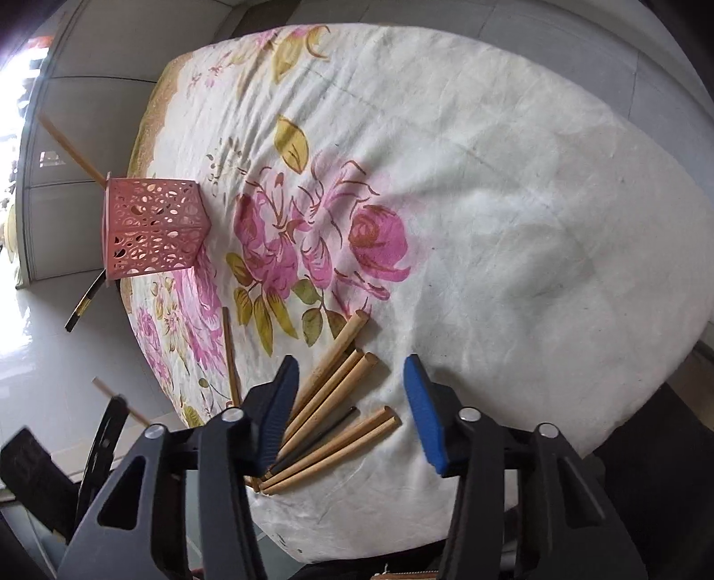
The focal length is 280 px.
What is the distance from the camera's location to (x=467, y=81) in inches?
3.45

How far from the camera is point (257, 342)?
20.2 cm

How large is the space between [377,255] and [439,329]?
0.150 feet

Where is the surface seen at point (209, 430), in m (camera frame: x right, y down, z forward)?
(-0.042, 0.040, 0.067)

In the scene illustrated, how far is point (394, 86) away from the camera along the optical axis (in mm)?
107

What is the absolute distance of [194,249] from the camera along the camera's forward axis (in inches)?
9.37

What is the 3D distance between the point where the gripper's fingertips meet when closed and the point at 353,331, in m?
0.02

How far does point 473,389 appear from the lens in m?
0.11

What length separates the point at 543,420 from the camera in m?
0.09

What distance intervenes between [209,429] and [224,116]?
0.25m

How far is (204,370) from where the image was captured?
0.28m

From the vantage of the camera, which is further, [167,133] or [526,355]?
[167,133]

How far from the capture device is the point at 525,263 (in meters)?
0.09

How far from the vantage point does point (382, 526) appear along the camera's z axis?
16.0 cm

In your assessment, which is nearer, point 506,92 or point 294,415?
point 506,92

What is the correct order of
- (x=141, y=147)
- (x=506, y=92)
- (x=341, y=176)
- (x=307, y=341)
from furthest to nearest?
(x=141, y=147) > (x=307, y=341) > (x=341, y=176) > (x=506, y=92)

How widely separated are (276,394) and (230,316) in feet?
0.51

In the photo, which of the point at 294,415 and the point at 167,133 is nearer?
the point at 294,415

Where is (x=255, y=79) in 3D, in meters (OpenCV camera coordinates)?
(-0.080, -0.178, 0.165)

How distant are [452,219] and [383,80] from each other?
0.08 meters

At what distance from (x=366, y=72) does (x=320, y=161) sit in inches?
2.35

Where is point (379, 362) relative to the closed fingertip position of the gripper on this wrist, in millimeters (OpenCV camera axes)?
(13, -1, 12)

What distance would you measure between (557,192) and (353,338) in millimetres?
122

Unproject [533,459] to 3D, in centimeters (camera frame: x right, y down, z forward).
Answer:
(5.3, 4.8, 5.7)

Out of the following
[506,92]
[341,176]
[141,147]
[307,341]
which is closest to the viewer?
[506,92]

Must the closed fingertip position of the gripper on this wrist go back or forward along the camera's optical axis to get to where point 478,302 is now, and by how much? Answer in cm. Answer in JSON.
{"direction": "back", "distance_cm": 2.2}

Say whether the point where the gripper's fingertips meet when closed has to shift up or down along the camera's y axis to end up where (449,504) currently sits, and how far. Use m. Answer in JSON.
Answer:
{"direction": "down", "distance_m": 0.091}
